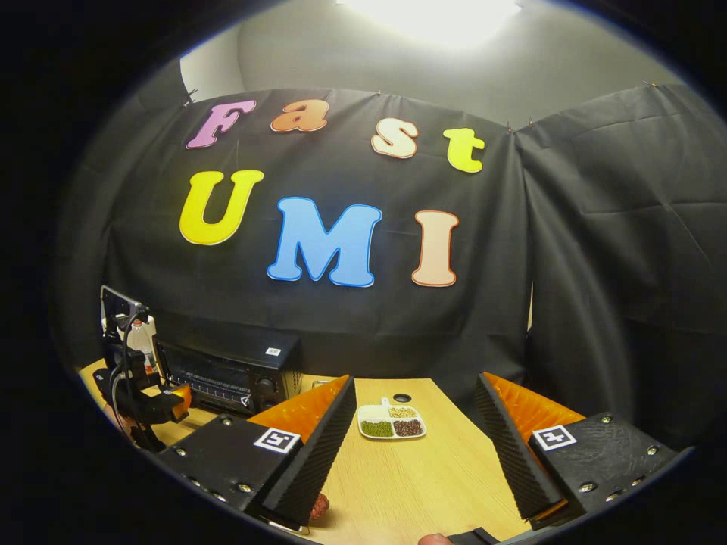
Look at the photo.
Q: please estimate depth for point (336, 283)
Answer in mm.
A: I'd say 740mm.
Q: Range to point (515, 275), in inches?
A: The depth is 30.9in.
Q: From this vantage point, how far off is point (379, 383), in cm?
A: 68.1cm, roughly.
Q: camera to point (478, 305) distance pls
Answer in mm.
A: About 790mm.
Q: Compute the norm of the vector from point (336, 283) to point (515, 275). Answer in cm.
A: About 65.0cm.
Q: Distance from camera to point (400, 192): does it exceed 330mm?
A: Yes.
